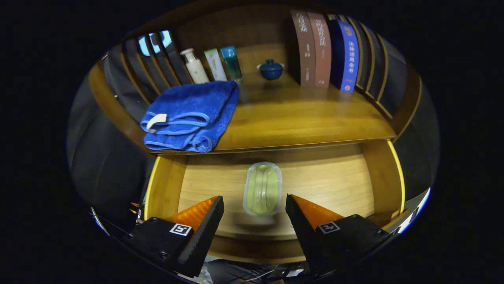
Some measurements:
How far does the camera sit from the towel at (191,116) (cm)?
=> About 18.0 centimeters
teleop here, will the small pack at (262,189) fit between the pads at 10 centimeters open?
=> Yes
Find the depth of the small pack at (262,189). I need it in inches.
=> About 10.2 inches
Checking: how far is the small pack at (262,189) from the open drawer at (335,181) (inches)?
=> About 6.4 inches
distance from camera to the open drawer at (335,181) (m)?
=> About 0.236 meters
